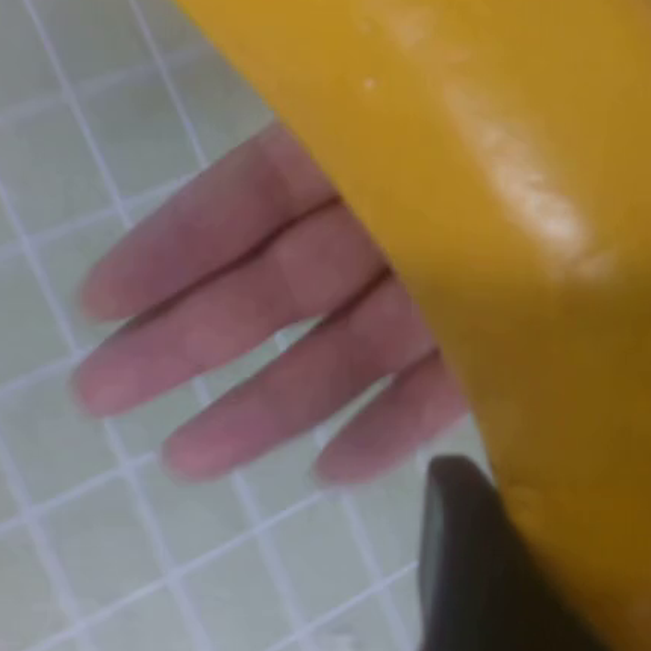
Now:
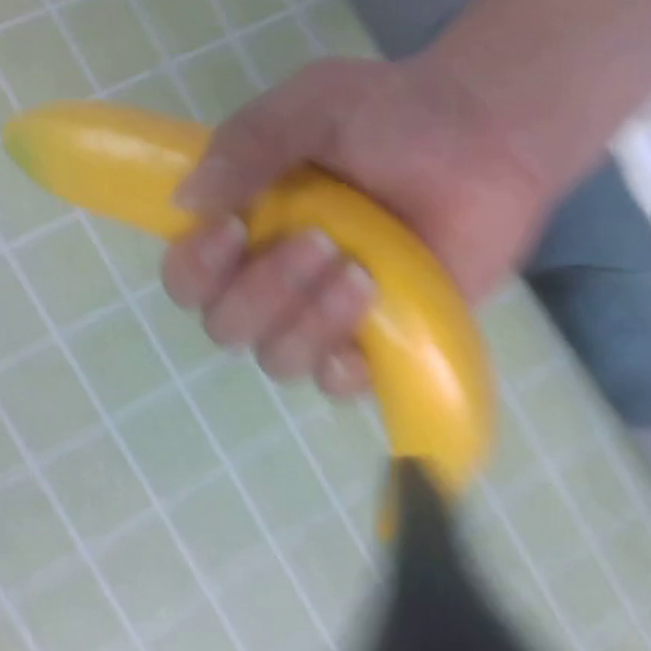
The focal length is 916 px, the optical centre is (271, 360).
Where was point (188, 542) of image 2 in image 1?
[245, 471]
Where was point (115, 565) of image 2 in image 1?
[161, 486]
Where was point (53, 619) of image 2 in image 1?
[84, 539]
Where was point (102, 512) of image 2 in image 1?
[152, 424]
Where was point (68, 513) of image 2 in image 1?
[114, 421]
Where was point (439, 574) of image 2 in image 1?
on the gripper
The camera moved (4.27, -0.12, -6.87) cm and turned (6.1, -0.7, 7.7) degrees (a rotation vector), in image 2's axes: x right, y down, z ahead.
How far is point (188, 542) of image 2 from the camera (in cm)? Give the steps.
Match in image 1: (245, 471)
Lens distortion: small
Corrected for the turn = (245, 471) rotated by (-6.1, 0.7, -7.7) degrees = (278, 573)
Disparity in x = 278 - 188 = 90 px
Pixels from centre = 278 - 271 = 7 px
Depth = (focal length * move right - pixels from centre * move ahead) / disparity = (916 * 4.27 - 7 * (-6.87)) / 90 = (3911.32 - (-48.09)) / 90 = 3959.41 / 90 = 44.0 cm
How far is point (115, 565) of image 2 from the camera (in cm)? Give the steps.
Match in image 1: (161, 486)
Lens distortion: small
Corrected for the turn = (161, 486) rotated by (-6.1, 0.7, -7.7) degrees = (195, 600)
Disparity in x = 195 - 115 = 80 px
Pixels from centre = 195 - 271 = -76 px
Depth = (focal length * move right - pixels from centre * move ahead) / disparity = (916 * 4.27 - (-76) * (-6.87)) / 80 = (3911.32 - 522.12) / 80 = 3389.2 / 80 = 42.4 cm
